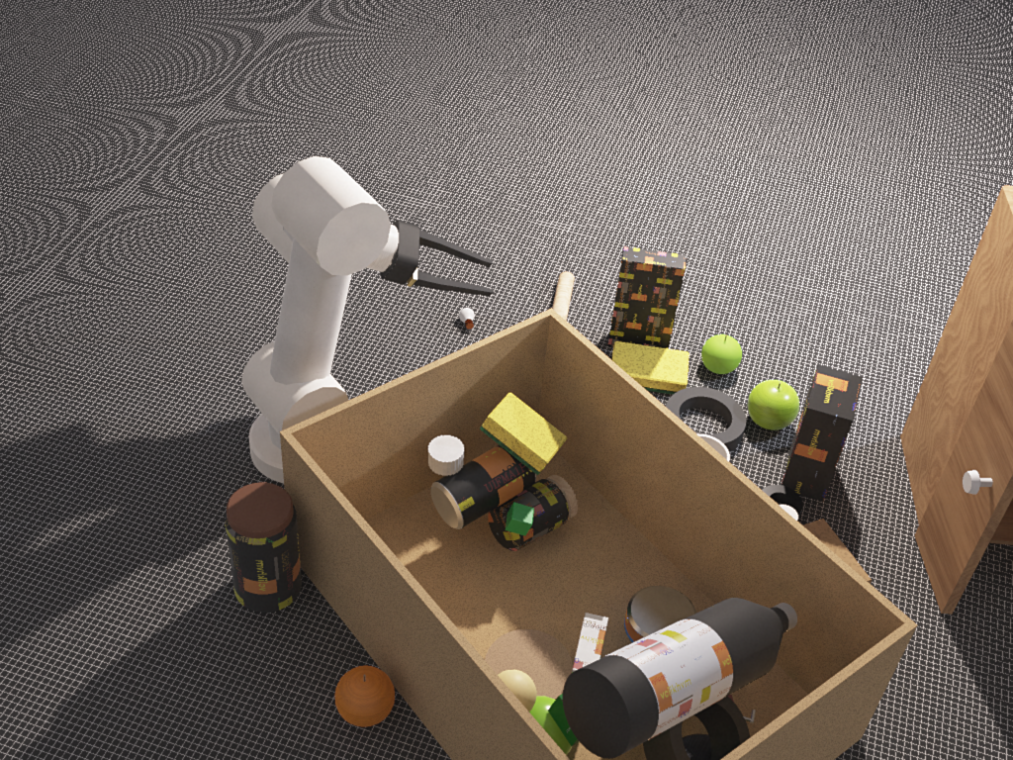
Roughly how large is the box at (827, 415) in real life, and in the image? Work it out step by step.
Real size: about 17.9 cm
Opposite edges: (802, 495), (842, 371)
Size in the image = sqrt((842 - 802)^2 + (495 - 371)^2) = 130 px
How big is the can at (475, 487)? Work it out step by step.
Real size: about 11.8 cm
Opposite edges: (437, 511), (519, 461)
Size in the image = sqrt((519 - 437)^2 + (511 - 461)^2) = 96 px
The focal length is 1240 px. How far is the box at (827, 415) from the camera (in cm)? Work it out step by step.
Distance = focal length * real size / size in the image = 1240 * 17.9 / 130 = 170.7 cm
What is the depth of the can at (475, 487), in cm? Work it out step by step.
Distance = focal length * real size / size in the image = 1240 * 11.8 / 96 = 152.4 cm
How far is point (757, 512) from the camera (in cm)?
140.6
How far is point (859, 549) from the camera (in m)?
1.633
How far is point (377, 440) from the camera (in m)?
1.525
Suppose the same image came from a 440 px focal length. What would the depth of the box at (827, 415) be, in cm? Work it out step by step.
Distance = focal length * real size / size in the image = 440 * 17.9 / 130 = 60.6 cm
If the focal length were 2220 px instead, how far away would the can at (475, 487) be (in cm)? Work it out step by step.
Distance = focal length * real size / size in the image = 2220 * 11.8 / 96 = 272.9 cm
